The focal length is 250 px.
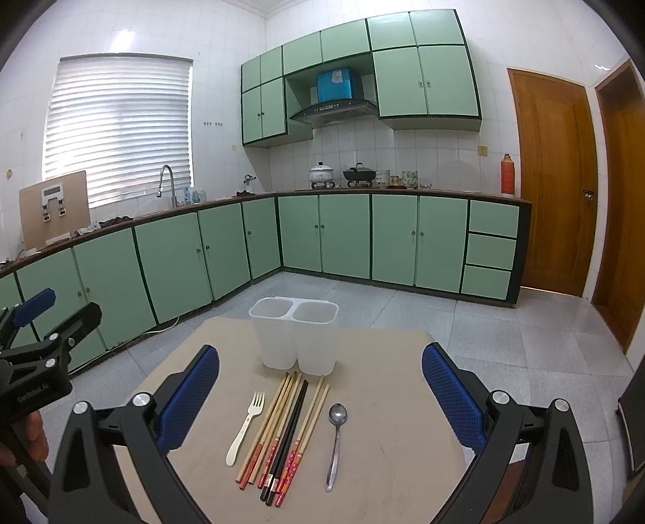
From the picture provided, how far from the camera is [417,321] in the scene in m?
1.502

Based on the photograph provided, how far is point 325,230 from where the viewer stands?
2.181 m

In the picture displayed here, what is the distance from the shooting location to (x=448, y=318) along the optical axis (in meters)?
1.493

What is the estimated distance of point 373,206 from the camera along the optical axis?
6.173 ft

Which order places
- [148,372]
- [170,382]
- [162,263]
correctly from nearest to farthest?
[170,382] < [148,372] < [162,263]

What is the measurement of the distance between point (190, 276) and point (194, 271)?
0.180ft

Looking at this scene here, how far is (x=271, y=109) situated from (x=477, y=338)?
263.5cm

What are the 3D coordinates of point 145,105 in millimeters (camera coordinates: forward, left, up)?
(1482, 1548, 1406)

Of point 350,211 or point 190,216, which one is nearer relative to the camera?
point 190,216

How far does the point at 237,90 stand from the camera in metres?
2.288

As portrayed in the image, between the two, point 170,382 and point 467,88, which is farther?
point 467,88

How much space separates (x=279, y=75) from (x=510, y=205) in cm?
236.6

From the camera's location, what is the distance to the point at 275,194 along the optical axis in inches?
92.10

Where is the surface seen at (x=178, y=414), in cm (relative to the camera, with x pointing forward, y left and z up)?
(7.0, 5.3, -5.6)

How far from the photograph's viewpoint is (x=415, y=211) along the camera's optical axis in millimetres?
1717

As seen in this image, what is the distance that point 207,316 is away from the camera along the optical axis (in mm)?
1697

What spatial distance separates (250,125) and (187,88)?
33.57 inches

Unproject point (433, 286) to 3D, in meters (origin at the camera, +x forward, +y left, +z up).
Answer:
(1.800, -0.852, -0.178)

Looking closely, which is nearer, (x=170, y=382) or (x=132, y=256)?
(x=170, y=382)

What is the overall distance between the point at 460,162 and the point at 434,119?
1.662 feet

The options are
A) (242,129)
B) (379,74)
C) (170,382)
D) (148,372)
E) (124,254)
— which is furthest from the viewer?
(242,129)

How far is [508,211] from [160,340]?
97.77 inches

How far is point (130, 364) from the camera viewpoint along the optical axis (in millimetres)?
1093
